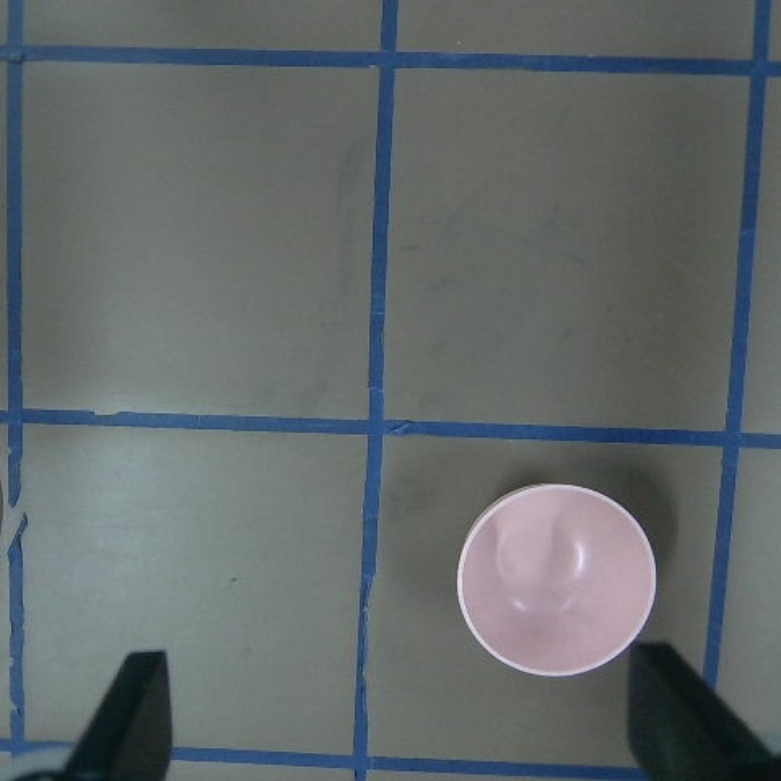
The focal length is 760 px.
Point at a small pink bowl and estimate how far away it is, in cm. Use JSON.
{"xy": [557, 570], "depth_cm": 51.2}
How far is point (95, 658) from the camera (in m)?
0.531
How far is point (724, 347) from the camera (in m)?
0.495
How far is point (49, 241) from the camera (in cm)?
49.9
